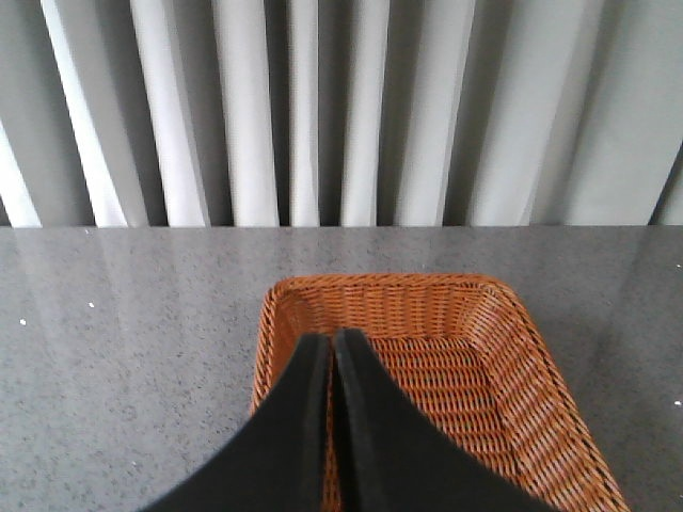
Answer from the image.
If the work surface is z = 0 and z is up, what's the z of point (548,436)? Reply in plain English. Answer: Its height is 4.9 cm.
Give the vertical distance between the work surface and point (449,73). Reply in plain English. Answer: Its height is 21.1 cm.
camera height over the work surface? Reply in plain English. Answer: The camera is at 38.9 cm.
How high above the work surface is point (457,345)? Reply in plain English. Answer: It's 1.7 cm up.
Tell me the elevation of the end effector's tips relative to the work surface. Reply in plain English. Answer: The drop is 29.7 cm.
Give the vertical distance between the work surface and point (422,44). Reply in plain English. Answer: It's 24.1 cm up.
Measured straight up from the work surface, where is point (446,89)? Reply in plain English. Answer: It's 19.3 cm up.
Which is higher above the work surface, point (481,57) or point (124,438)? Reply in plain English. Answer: Point (481,57) is higher.
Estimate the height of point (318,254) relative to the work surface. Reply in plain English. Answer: Its height is 0.0 cm.
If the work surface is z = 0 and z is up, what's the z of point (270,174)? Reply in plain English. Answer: It's 7.3 cm up.
